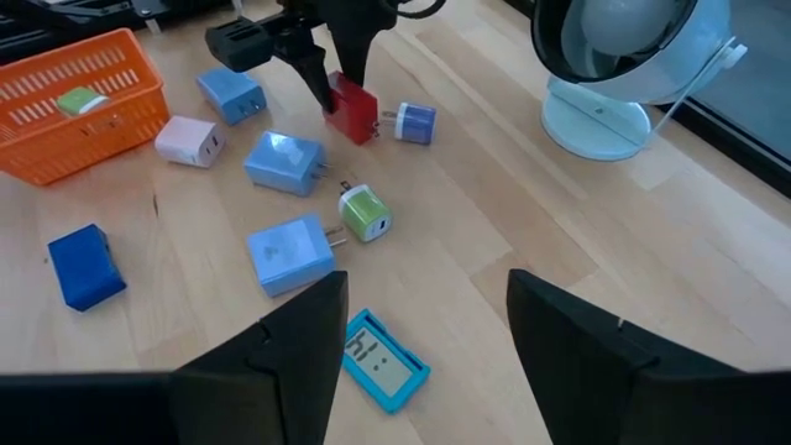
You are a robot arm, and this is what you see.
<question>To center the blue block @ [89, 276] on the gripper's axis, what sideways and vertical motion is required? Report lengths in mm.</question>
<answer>left by 236, down by 88</answer>
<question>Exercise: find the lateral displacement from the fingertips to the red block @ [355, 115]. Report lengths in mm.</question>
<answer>left by 47</answer>
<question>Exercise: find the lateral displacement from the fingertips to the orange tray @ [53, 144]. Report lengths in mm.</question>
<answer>left by 297</answer>
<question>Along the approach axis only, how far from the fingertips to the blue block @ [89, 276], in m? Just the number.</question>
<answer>0.166</answer>
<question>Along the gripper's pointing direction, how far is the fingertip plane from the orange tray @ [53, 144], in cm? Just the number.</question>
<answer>24.0</answer>
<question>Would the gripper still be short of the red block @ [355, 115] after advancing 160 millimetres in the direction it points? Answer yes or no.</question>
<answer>yes</answer>
